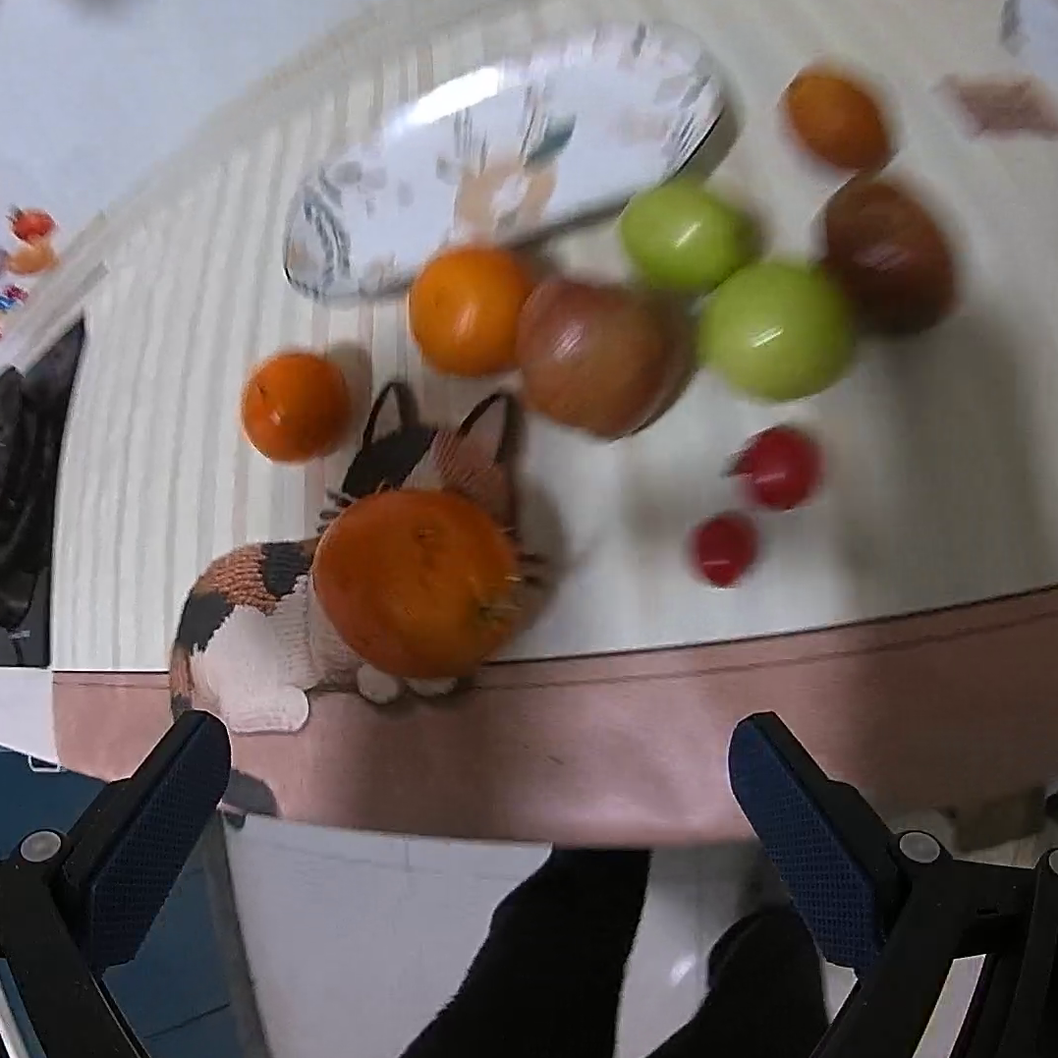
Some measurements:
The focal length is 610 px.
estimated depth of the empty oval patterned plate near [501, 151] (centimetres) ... 33.7
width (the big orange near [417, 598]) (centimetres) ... 8.8
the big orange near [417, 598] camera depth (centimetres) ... 24.9
